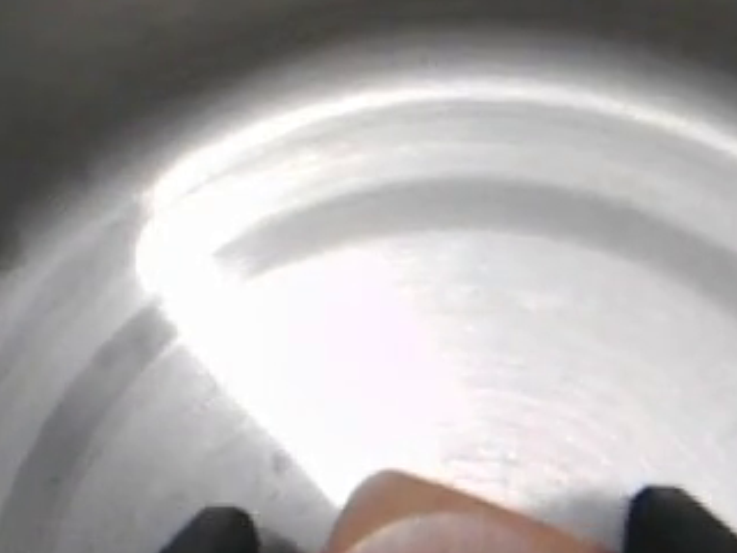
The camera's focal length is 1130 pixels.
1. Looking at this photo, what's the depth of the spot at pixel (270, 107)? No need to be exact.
~0.14 m
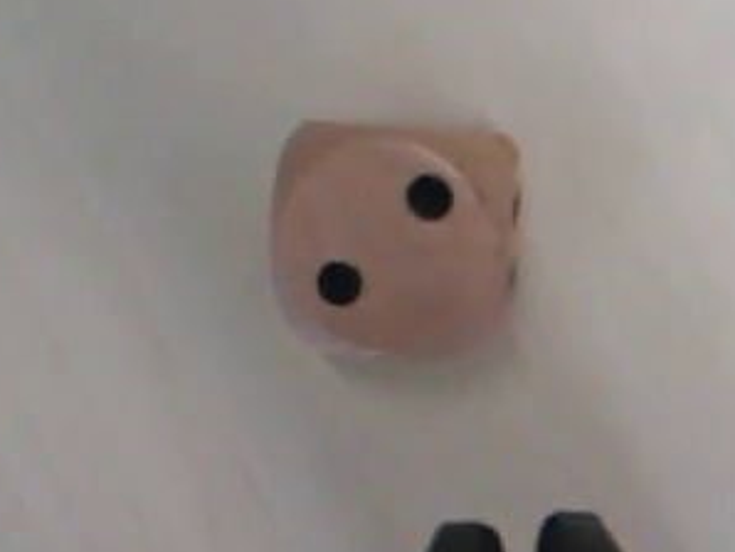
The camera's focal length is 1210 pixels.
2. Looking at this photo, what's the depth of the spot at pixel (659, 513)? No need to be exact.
~0.18 m
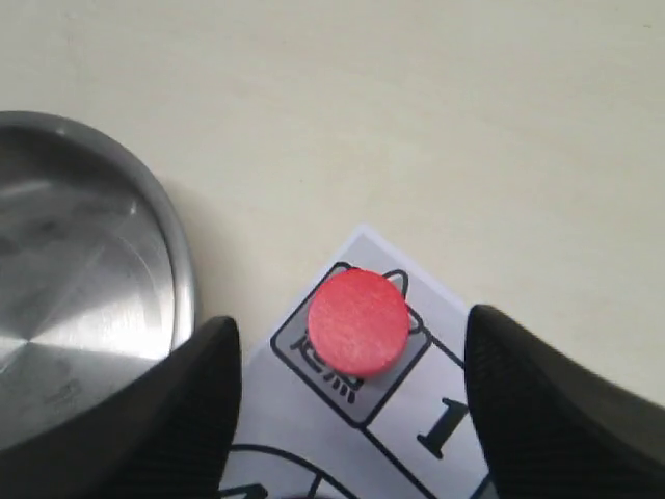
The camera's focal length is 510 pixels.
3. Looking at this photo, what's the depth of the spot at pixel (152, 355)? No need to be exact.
~0.22 m
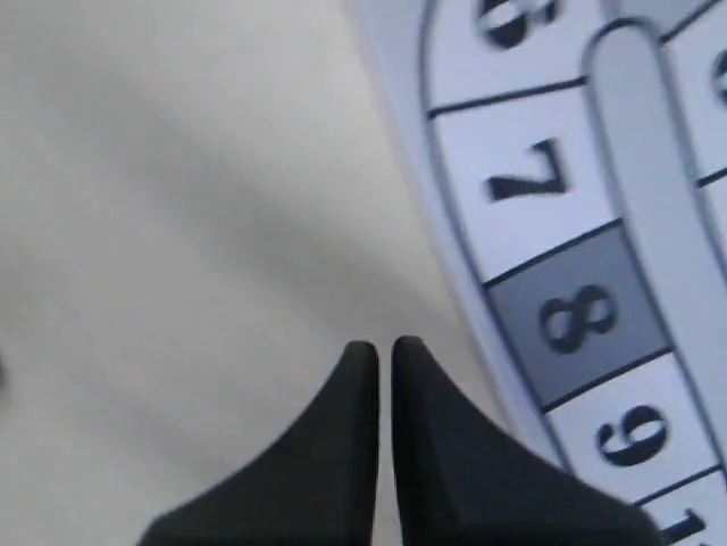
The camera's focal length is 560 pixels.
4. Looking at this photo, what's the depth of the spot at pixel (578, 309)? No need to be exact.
~0.18 m
